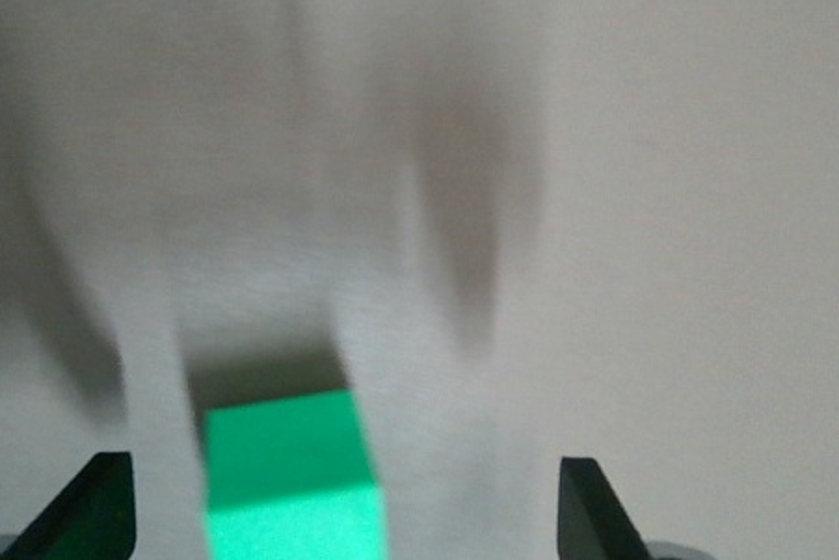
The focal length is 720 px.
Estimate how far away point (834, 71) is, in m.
0.17
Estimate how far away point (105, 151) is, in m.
0.14
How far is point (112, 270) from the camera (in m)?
0.15
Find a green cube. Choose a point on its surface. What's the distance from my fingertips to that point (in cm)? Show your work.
Where the fingertips would meet: pixel (349, 501), depth ~ 16.4 cm
Green cube: pixel (296, 505), depth ~ 13.1 cm
Ahead = object depth - fingertip depth = 13.1 - 16.4 = -3.3 cm
Right of the fingertips ~ -0.8 cm
Down from the fingertips ~ -1.2 cm
Total distance = sqrt(ahead**2 + right**2 + down**2) = sqrt((-3.3)**2 + (-0.8)**2 + (-1.2)**2) = 3.6 cm
